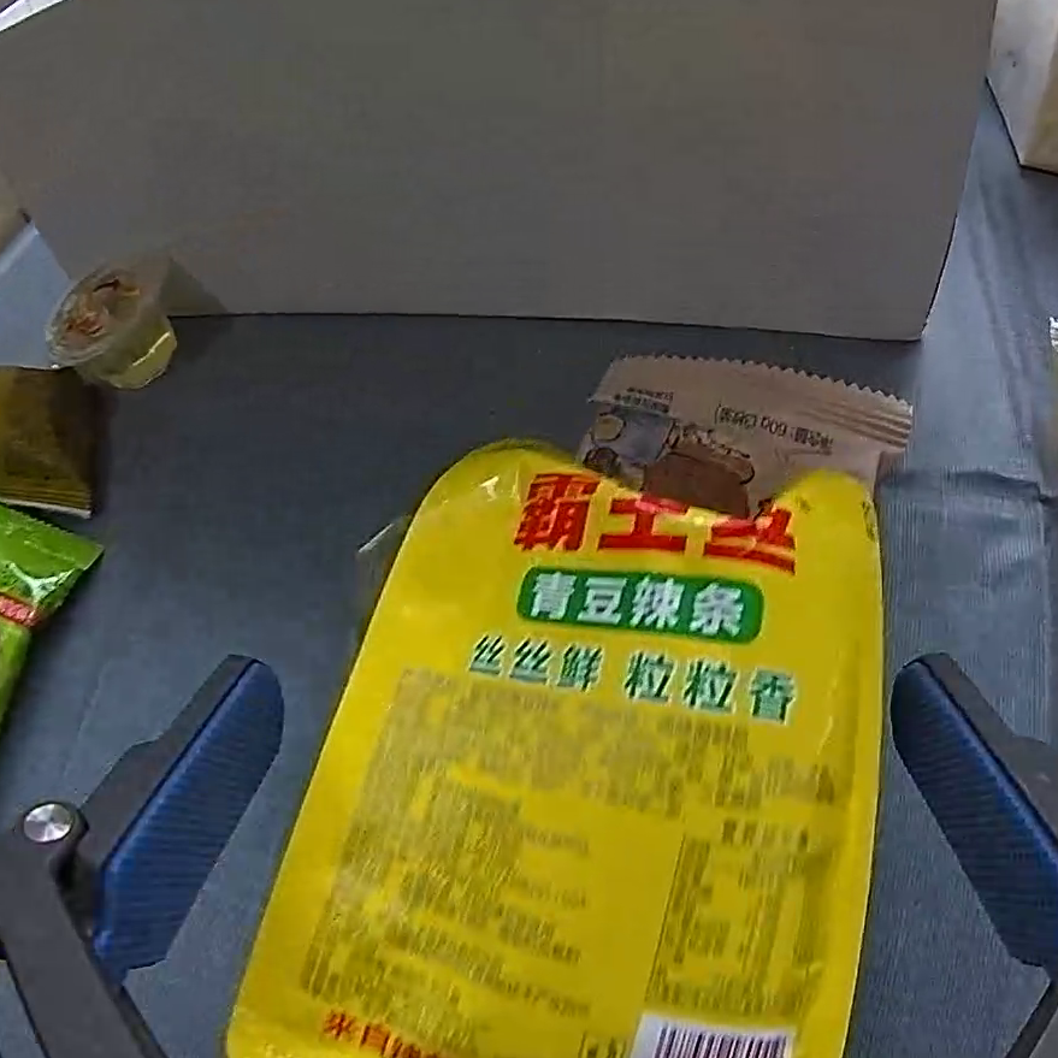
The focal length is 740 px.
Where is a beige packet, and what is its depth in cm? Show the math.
Pixel: (751, 420)
Edges: (591, 406), (890, 468)
Apparent size = √((890 - 591)² + (468 - 406)²) = 305 px
Actual size ≈ 6.6 cm
Distance = focal length × actual size / apparent size = 740 × 6.6 / 305 = 16.0 cm
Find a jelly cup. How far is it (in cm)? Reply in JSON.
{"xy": [113, 324], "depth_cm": 18.8}
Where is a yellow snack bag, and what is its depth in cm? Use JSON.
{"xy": [595, 823], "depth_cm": 8.9}
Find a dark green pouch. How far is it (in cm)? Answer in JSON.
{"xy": [23, 438], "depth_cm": 17.2}
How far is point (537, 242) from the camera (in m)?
0.180
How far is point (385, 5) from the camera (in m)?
0.131
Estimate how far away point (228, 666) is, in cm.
10.2
